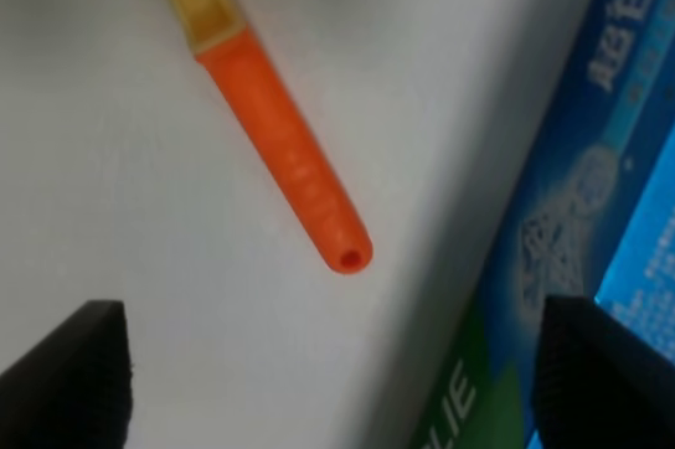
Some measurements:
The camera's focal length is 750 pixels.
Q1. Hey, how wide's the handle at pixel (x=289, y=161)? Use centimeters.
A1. 1.4cm wide.

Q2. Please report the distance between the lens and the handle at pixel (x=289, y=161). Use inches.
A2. The handle at pixel (x=289, y=161) sits about 7.6in away.

